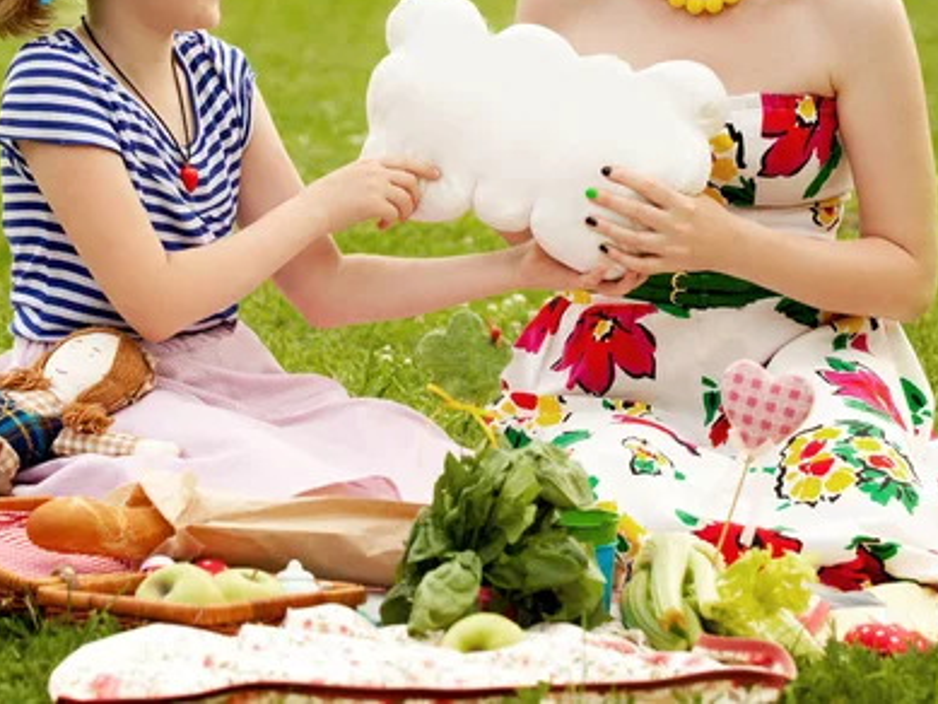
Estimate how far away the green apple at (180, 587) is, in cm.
311.3
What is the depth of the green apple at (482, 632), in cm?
293.2
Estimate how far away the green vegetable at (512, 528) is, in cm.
307.6
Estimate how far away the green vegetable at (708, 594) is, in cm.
311.9
